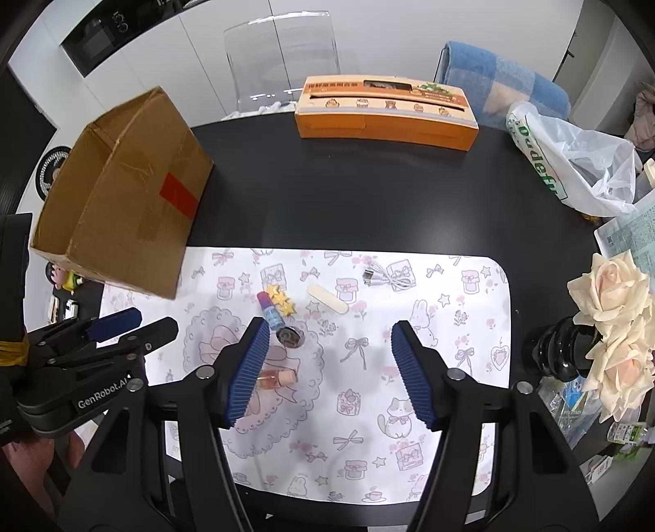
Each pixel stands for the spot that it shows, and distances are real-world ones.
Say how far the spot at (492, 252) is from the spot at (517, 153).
28.9 centimeters
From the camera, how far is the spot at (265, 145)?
46.9 centimeters
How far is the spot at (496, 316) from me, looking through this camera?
32.1 centimeters
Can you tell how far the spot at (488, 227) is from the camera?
36.8 centimeters
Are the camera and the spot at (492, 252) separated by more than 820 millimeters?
no
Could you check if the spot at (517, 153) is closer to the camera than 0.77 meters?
yes
